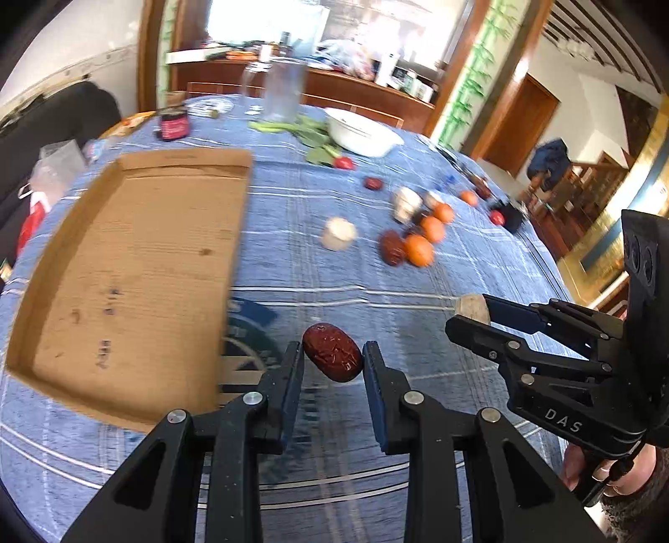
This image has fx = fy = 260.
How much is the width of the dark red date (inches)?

0.8

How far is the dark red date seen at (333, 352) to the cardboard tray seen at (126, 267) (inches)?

8.1

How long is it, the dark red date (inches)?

1.3

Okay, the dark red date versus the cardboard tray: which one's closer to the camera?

dark red date

